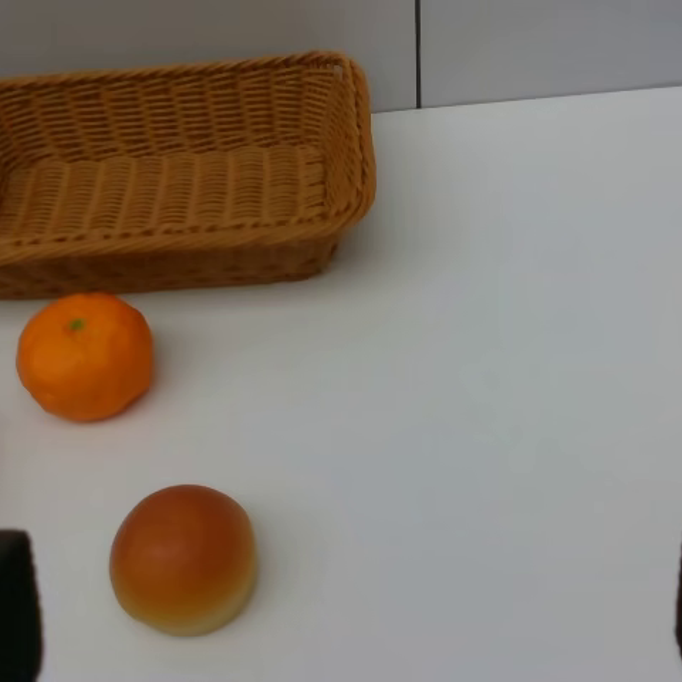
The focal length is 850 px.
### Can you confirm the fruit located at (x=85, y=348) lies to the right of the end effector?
no

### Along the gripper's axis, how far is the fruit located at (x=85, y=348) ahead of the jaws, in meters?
0.307

